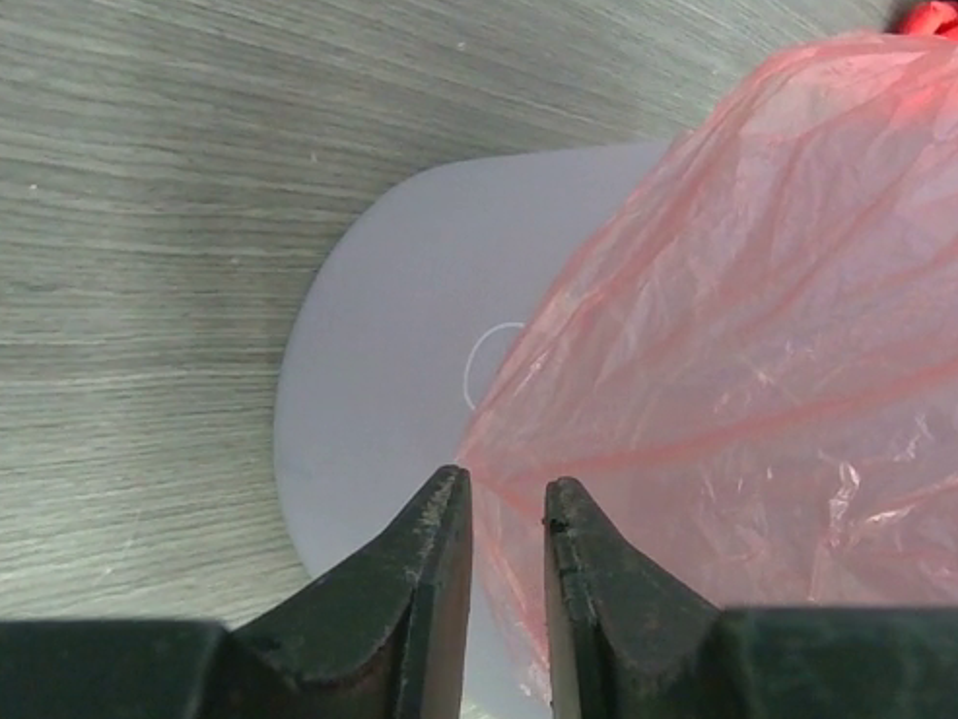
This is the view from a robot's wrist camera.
The trash bag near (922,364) is at a depth of 5 in.
In this image, the trash bag sits on the gripper's right.
